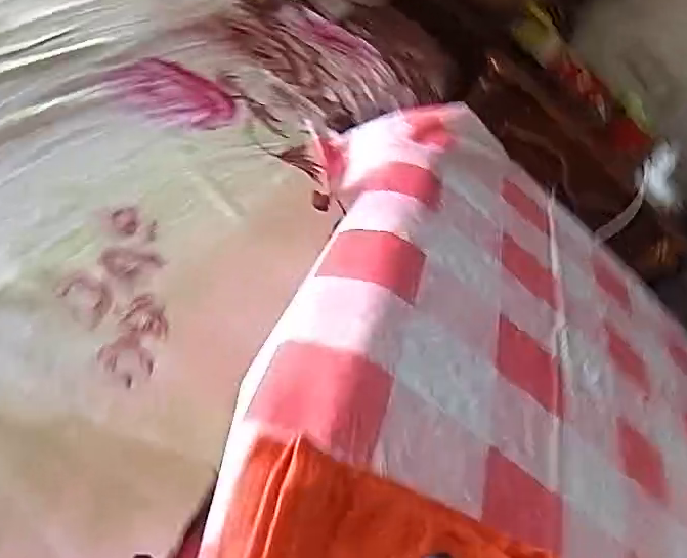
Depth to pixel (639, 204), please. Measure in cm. 114.4 centimeters
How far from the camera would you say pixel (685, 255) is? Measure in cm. 117.8 centimeters
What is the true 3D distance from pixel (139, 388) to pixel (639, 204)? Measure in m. 1.080 meters
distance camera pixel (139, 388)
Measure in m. 0.351 meters
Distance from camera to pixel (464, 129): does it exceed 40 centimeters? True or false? true
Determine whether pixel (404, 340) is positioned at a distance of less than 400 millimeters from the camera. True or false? true
